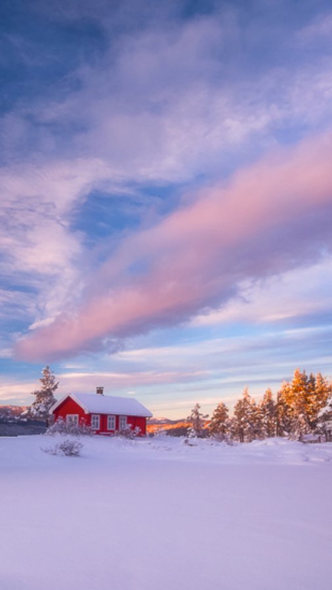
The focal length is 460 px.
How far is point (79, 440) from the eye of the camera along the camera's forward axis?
28.8m

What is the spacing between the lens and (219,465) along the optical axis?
55.0 feet

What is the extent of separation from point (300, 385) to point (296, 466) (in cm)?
4234

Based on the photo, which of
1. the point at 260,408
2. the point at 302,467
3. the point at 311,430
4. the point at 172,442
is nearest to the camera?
the point at 302,467

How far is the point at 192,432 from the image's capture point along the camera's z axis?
5312 centimetres

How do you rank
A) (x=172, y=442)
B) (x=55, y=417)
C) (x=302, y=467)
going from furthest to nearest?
(x=55, y=417)
(x=172, y=442)
(x=302, y=467)

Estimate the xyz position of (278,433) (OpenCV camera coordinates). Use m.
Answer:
(16.61, 20.48, 67.75)

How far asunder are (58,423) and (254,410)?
125ft

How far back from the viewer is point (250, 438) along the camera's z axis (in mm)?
57500

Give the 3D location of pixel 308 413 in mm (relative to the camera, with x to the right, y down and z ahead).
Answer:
(17279, 14406, 55844)

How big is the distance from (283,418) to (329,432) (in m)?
27.8

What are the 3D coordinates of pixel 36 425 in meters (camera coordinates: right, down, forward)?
(-14.81, 14.88, 52.47)

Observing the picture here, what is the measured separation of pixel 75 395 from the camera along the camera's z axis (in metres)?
44.1

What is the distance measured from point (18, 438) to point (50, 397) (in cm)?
2155

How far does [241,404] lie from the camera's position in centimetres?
6700

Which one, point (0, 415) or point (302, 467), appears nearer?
point (302, 467)

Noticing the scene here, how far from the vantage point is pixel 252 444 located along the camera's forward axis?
31109 mm

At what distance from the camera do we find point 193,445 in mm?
32094

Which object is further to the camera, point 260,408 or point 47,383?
point 260,408

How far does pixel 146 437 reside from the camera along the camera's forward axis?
148ft

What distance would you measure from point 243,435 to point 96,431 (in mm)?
27746

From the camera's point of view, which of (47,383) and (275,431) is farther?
(275,431)

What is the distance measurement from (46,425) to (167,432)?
1477cm
